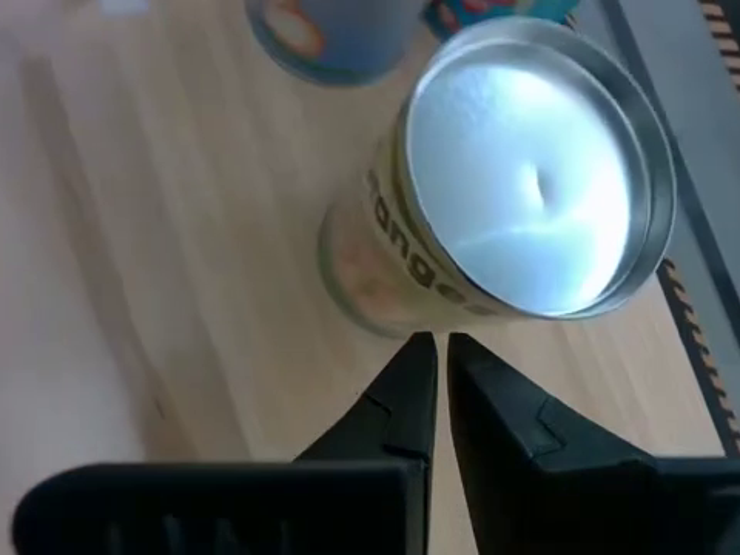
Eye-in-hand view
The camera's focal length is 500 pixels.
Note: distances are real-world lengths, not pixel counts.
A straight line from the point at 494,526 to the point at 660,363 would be 19 cm long.
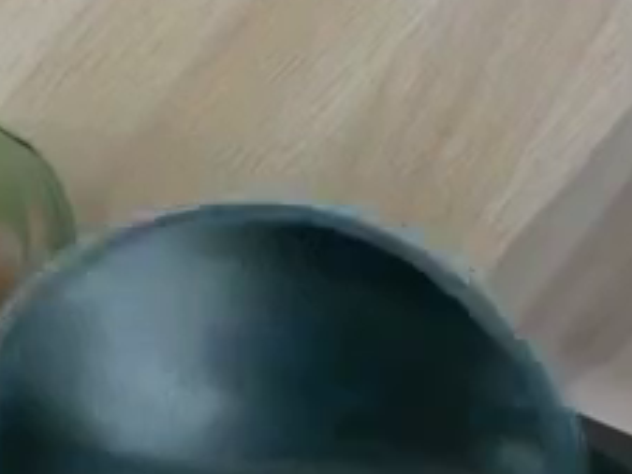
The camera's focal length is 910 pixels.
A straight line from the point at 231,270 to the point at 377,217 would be 10 cm long.
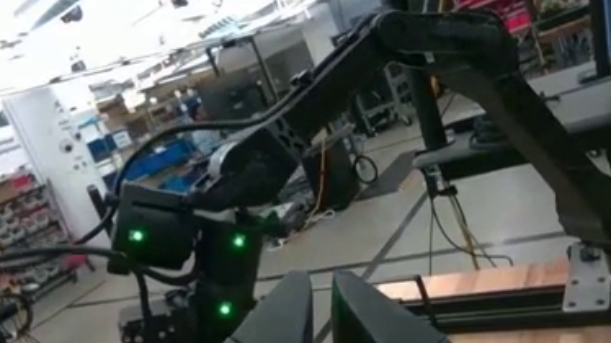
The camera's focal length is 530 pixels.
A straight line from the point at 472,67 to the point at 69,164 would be 539 cm long.
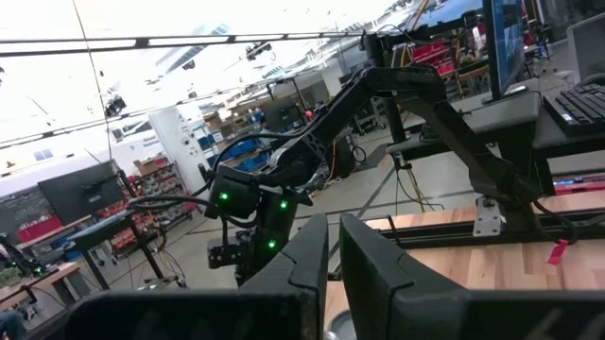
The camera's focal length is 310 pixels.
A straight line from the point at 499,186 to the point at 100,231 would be 327 cm long.
